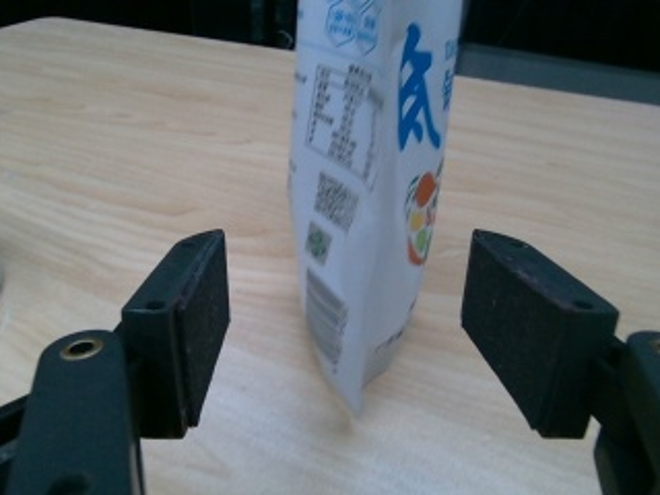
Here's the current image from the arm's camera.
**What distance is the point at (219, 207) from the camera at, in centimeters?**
27.8 cm

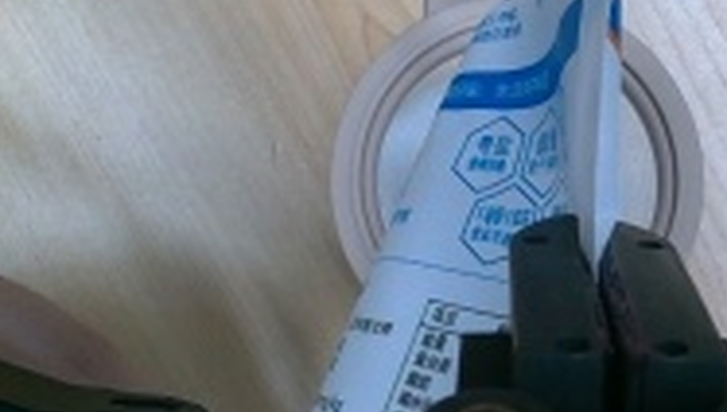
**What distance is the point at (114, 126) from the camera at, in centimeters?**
27.9 cm

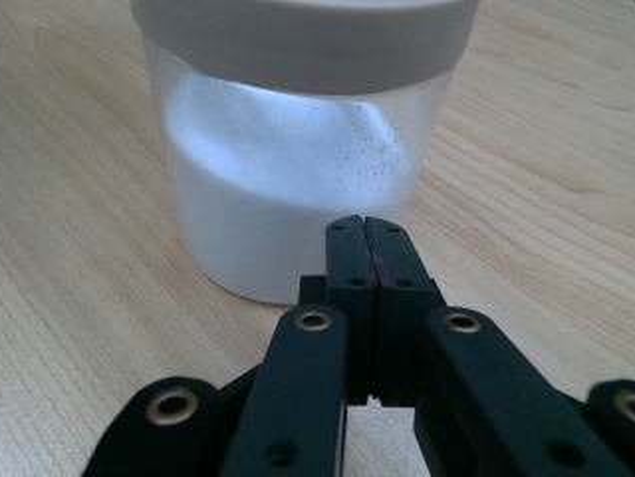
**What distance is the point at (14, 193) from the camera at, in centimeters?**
15.9 cm

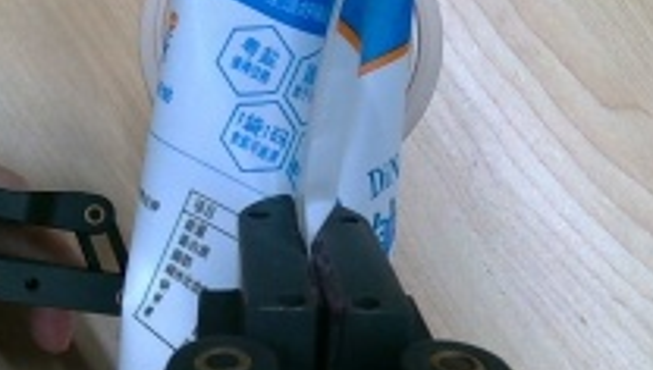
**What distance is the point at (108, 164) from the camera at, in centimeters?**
25.9 cm

